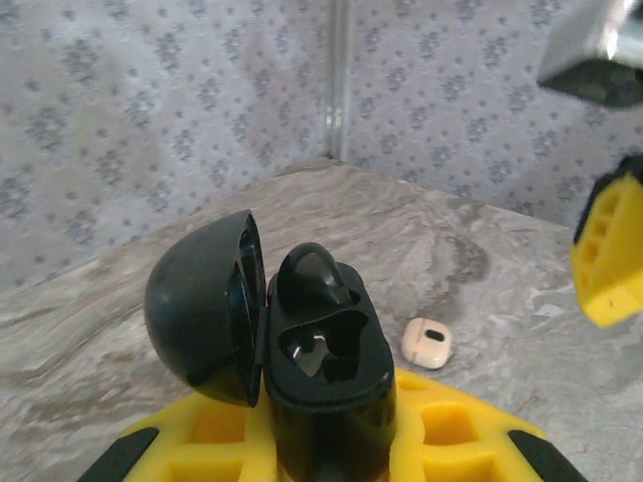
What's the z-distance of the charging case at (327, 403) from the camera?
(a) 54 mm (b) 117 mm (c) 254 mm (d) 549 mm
(a)
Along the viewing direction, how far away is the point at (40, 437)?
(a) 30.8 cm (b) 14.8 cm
(a)
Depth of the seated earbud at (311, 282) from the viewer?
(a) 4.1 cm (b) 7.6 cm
(b)
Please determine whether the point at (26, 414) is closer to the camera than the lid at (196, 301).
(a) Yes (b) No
(b)
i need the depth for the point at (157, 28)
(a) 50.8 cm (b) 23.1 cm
(a)
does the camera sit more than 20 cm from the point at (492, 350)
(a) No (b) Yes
(b)
